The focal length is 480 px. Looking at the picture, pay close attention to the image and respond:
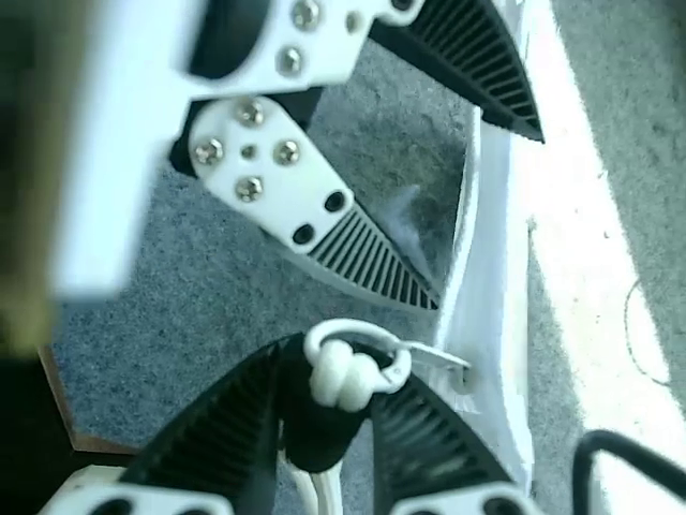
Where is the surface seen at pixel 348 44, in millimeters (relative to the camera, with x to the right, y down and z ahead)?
(-1, -42, 95)

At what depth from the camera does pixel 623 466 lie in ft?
1.083

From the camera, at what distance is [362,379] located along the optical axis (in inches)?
3.80

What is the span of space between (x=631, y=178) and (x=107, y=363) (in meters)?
0.357

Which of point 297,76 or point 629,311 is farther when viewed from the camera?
point 629,311

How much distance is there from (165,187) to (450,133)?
0.577 feet

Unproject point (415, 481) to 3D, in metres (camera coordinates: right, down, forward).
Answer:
(0.010, 0.037, 0.081)

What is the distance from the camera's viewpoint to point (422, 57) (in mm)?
120

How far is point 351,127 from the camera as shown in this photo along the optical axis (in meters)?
0.293

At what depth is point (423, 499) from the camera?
0.076 metres

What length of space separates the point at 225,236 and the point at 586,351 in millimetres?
247

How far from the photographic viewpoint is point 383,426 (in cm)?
9.4

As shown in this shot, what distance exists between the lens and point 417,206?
0.301m

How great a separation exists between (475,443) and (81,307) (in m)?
0.229

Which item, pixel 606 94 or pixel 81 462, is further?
pixel 606 94

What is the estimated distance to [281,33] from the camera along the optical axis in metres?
0.085

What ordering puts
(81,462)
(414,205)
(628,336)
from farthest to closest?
(628,336)
(414,205)
(81,462)

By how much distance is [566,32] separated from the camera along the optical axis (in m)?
0.339

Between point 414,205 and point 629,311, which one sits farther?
point 629,311

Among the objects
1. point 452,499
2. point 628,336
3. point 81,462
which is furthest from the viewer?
point 628,336

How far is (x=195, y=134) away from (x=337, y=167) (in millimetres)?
201

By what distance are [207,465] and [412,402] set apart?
0.041 meters

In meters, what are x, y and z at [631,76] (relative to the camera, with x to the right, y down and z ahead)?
(0.201, -0.132, 0.352)
